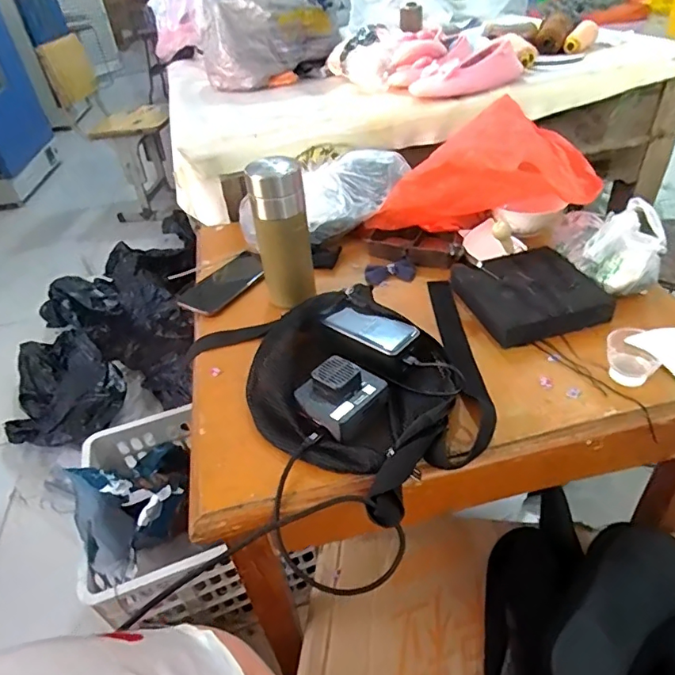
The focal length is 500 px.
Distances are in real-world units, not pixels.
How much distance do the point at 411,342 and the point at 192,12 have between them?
1.27 m

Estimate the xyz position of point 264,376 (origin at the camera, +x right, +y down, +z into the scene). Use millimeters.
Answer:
(-85, 45, 585)

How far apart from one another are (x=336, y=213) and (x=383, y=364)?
0.31 meters

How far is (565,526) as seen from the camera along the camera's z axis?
0.60 metres

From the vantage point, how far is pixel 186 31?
4.568 ft

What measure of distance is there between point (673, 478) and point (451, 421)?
0.35m

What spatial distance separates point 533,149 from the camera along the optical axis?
672 mm

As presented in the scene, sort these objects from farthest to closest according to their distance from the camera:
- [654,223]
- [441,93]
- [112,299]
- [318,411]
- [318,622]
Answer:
[112,299], [441,93], [318,622], [654,223], [318,411]

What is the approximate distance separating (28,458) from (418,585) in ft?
3.34

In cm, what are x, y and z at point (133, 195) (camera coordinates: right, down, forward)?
(-83.3, -58.1, 205.9)

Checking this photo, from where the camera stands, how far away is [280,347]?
1.963 feet

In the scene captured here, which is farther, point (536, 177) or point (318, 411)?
point (536, 177)

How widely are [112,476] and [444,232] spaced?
0.64m

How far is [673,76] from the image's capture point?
1.01 meters

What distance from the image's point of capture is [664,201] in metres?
2.00

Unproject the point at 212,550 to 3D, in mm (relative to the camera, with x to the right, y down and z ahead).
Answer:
(-189, 322, 762)

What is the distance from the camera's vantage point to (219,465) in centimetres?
50.3

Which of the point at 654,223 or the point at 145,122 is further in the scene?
the point at 145,122

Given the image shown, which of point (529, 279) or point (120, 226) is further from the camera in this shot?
point (120, 226)

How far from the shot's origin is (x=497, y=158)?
687 mm

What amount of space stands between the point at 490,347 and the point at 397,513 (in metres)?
0.26

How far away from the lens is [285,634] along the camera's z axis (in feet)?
2.09

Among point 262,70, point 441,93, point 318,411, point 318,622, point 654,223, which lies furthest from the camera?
point 262,70
